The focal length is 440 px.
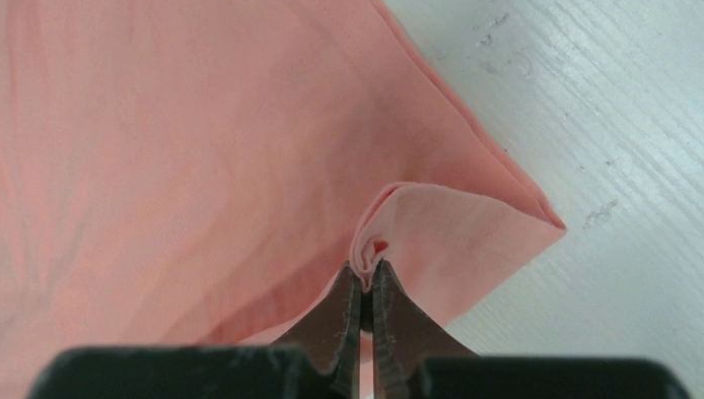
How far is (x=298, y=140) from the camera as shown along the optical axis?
23.0cm

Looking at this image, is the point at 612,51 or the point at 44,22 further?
the point at 44,22

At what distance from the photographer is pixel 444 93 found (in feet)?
0.655

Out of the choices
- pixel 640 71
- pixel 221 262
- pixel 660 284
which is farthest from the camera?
pixel 221 262

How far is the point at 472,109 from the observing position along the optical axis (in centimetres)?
19.8

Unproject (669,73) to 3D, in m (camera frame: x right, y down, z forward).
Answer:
(0.127, -0.051, 0.172)

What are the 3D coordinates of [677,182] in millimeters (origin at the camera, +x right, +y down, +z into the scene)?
(140, -8, 183)

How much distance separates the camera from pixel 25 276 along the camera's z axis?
0.324m

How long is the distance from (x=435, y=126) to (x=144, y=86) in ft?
0.526

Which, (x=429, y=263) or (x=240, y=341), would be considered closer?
(x=429, y=263)

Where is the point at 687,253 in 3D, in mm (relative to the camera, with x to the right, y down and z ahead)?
(151, 24, 190)

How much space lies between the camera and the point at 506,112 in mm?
194

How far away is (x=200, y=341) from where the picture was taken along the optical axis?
1.001 feet

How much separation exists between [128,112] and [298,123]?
0.104 meters

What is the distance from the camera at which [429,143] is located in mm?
209

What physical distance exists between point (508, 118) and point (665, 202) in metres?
0.078

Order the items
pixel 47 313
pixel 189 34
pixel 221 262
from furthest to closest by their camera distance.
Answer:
pixel 47 313 > pixel 221 262 > pixel 189 34

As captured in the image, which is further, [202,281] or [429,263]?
[202,281]

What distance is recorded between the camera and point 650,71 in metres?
0.173

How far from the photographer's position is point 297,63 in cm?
21.8

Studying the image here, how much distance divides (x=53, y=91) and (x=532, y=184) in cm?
27.1

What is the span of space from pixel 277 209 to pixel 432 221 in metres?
0.087

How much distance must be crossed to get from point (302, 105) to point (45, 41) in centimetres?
15.5
